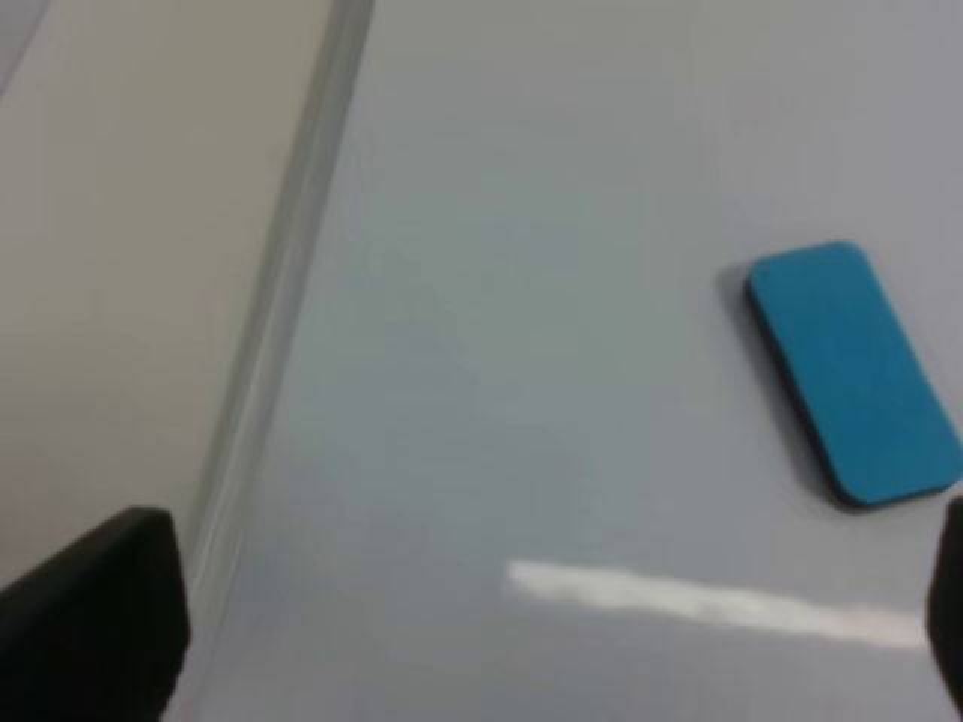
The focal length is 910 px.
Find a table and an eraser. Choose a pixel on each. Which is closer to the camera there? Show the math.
Table: pixel (136, 226), depth ≈ 45.9 cm
Eraser: pixel (853, 372), depth ≈ 37.2 cm
Comparison: 37.2 < 45.9
Answer: eraser
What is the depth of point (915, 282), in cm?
40.5
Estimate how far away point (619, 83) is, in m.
0.465
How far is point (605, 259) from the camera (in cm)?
42.3
